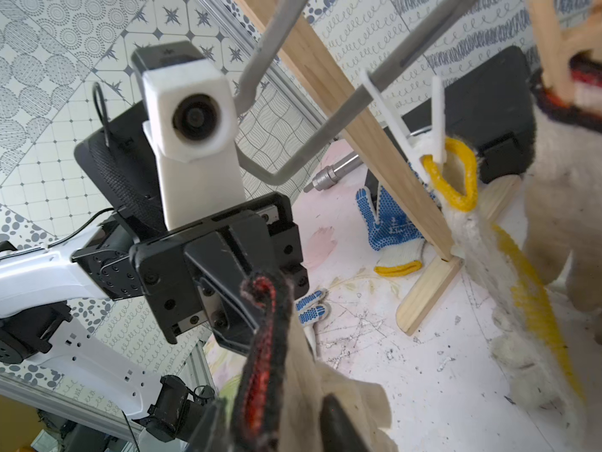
Exercise: find the lateral displacement from the fingertips to the yellow cuff @ 449,177. Report lengths in inches. Roughly is fine.
Answer: Right 4 inches.
Please report the distance between the fingertips and the white peg @ 435,119. Report lengths in inches. Roughly is fine.
Answer: 7 inches.
In the gripper's own frame, what is the left/right and up/down move toward the red-and-black cuff @ 599,101 in inches? Roughly is fine.
Answer: Right 5 inches; up 3 inches.
With respect to the gripper, is the tan peg @ 568,40 located on the left or on the right?
Answer: Right.
